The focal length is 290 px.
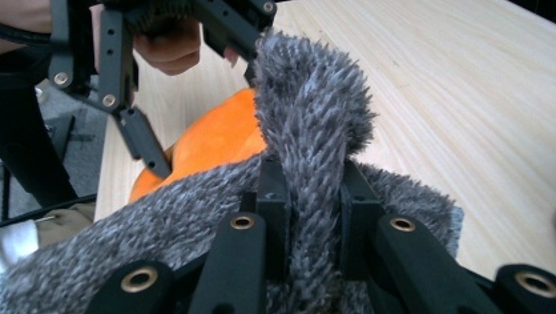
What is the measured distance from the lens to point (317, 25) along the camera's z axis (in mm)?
428

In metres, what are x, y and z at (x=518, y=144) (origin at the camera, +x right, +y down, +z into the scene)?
(0.224, -0.012, 0.269)

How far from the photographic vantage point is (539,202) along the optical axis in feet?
0.752

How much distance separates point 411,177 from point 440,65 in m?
0.188

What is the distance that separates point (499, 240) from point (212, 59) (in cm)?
35.5

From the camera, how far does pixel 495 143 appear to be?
271mm

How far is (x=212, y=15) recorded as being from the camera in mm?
152

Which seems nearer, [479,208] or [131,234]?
[131,234]

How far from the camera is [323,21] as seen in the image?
0.436m

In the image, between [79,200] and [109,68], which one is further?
[79,200]

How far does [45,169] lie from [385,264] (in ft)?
1.732

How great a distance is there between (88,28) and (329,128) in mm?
146

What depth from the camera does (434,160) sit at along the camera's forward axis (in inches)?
10.22

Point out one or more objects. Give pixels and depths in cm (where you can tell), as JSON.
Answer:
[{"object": "orange plush", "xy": [208, 141]}, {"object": "grey cloth", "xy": [314, 161], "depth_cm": 8.0}]

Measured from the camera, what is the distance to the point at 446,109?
302 millimetres

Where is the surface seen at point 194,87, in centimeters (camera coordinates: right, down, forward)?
(-9.9, -8.3, 34.1)

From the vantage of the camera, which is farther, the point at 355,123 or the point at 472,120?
the point at 472,120

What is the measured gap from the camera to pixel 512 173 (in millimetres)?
248
